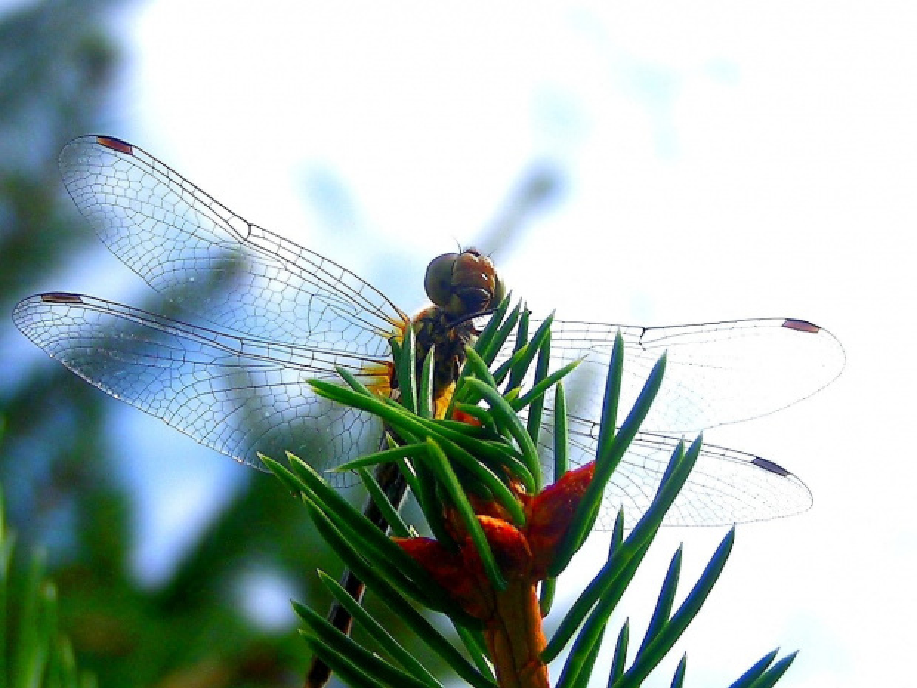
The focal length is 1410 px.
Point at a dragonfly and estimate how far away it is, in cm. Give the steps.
Pixel: (351, 326)
Opposite edges: (19, 302), (806, 491)
Span in the image = sqrt((806 - 19)**2 + (491 - 302)**2) = 809 px
Real span ~ 5.5 cm
Distance from the camera = focal length * real span / span in the image = 1410 * 5.5 / 809 = 9.6 cm
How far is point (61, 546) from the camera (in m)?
0.095
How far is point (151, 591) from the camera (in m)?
0.095
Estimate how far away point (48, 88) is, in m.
0.126
